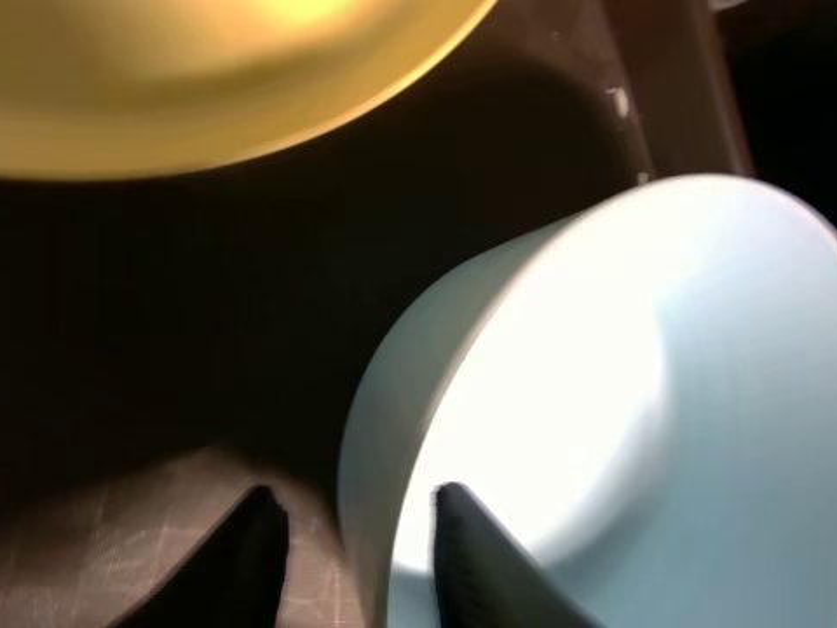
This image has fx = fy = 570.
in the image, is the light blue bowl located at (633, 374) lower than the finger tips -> No.
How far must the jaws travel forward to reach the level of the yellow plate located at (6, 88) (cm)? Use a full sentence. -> In the gripper's forward direction, the gap from the tips to the yellow plate measures 2.7 cm.
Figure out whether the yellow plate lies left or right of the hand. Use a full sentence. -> Measured against the claw, the yellow plate lies left.
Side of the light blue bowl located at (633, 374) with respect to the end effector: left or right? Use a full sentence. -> In the photo, the light blue bowl is found to the right of the gripper.
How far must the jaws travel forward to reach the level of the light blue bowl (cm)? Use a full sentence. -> Counting only the direction the gripper points, the light blue bowl is ahead of the jaw tips by 4.8 cm.
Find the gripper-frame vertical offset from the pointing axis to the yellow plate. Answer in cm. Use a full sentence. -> Aligning the fingers with the yellow plate, as seen in the wrist camera, takes a vertical move of 6.5 cm up.
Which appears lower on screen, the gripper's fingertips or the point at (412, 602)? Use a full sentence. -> In the image, the point at (412, 602) appears lower than the gripper's fingertips.
